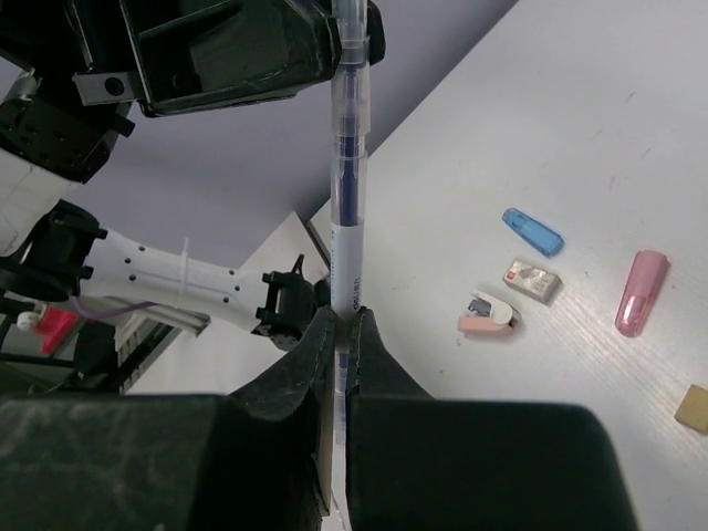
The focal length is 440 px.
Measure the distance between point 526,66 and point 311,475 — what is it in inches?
27.67

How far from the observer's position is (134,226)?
2.413 ft

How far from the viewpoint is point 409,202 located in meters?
0.666

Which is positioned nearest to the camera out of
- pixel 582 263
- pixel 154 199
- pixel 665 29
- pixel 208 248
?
pixel 582 263

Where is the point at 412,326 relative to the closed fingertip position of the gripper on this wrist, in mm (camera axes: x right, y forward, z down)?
(69, 419, 65)

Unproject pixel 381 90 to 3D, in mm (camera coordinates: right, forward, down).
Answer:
(30, 759, -302)

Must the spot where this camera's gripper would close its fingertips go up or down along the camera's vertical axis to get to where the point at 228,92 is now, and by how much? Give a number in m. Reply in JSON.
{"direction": "up", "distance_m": 0.069}

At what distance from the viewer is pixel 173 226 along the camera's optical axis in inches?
30.01

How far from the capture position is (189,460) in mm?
31

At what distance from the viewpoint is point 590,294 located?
1.471ft

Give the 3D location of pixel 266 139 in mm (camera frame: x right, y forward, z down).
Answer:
(-166, 736, -208)

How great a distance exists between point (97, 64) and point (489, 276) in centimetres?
45.9

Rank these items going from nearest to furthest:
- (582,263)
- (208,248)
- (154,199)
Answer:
1. (582,263)
2. (154,199)
3. (208,248)

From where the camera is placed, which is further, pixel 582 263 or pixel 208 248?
pixel 208 248

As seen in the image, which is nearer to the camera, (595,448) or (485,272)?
(595,448)

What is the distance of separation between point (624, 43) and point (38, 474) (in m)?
0.696

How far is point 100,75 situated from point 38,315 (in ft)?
4.544

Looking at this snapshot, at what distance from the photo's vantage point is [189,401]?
34 millimetres

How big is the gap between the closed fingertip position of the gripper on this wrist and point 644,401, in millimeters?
361

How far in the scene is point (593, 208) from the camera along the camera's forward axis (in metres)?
0.484

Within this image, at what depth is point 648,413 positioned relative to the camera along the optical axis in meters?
0.376

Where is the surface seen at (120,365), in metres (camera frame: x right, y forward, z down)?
(-0.586, 1.034, 0.248)

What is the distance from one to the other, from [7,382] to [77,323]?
1.420 m

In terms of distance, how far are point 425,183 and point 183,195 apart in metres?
0.407

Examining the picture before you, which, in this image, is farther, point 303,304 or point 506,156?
point 506,156

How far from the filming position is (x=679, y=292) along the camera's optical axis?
399 mm

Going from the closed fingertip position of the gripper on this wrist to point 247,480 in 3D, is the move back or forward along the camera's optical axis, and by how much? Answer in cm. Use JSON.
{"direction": "back", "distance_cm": 10.8}
